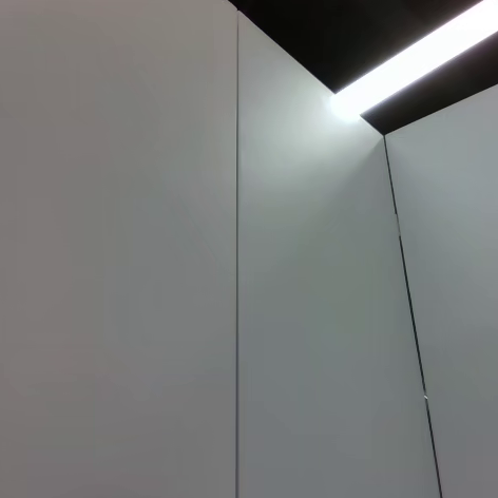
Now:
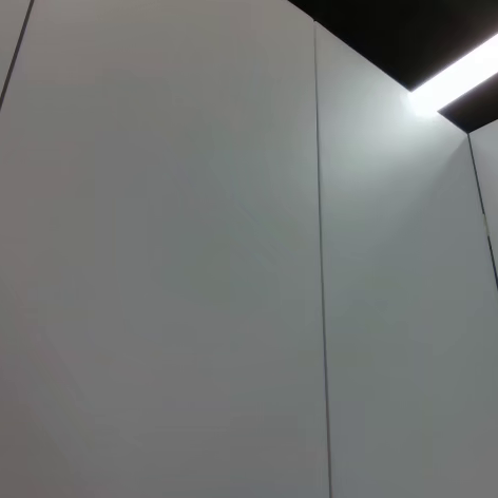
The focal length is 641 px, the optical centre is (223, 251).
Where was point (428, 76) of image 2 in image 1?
[350, 80]
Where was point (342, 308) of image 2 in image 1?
[257, 305]
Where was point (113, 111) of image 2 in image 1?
[18, 89]
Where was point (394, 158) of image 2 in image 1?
[313, 157]
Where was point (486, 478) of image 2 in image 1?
[392, 475]
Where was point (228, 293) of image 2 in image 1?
[139, 288]
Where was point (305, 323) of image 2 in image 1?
[219, 320]
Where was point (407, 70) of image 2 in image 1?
[331, 72]
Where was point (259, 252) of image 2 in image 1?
[173, 246]
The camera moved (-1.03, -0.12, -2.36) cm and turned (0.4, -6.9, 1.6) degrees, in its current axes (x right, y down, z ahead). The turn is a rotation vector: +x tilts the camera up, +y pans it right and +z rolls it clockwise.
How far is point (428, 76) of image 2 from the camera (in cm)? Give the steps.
Match in image 1: (350, 80)
Lens distortion: small
Without the rotation = (350, 80) rotated by (-0.4, 6.9, -1.6) degrees = (427, 75)
Disparity in x = 427 - 428 = -1 px, too small to triangulate
Depth by eye ≈ 307.0 cm
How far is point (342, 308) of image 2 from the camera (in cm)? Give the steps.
Match in image 1: (257, 305)
Lens distortion: small
Without the rotation = (257, 305) rotated by (-0.4, 6.9, -1.6) degrees = (337, 308)
Disparity in x = 337 - 342 = -5 px, too small to triangulate
Depth by eye ≈ 77.3 cm
